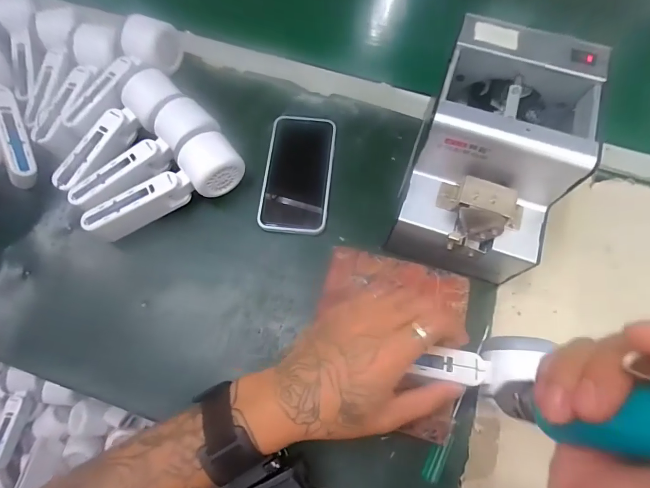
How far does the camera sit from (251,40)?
133.2 centimetres

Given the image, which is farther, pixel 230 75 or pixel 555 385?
pixel 230 75

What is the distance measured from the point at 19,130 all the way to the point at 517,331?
1.821 feet

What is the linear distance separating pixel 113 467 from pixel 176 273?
0.19m

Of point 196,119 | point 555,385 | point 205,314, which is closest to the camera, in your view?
point 555,385

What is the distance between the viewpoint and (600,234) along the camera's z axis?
0.41 meters

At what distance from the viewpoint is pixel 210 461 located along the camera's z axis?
0.824 ft

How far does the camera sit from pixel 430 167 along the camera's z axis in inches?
13.41

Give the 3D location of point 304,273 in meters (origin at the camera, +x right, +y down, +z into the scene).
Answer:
(-0.022, 0.031, 0.396)

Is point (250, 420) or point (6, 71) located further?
point (6, 71)

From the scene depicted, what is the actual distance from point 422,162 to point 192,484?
307mm

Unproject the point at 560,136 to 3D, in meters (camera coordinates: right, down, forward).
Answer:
(0.177, -0.081, 0.282)

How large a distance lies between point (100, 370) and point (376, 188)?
33.8cm

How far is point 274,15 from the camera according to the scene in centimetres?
134.4

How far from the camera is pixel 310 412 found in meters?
0.26

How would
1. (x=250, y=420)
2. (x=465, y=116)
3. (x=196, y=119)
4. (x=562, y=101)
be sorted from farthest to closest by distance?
(x=196, y=119) > (x=562, y=101) > (x=465, y=116) > (x=250, y=420)

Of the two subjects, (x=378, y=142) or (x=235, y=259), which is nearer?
(x=235, y=259)

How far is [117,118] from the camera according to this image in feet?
1.32

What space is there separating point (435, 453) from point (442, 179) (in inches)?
9.59

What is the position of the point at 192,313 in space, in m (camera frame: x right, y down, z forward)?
(-0.135, 0.071, 0.383)

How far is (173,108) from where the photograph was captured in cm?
41.0

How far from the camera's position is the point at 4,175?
0.41 metres

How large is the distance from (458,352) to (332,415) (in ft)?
0.36
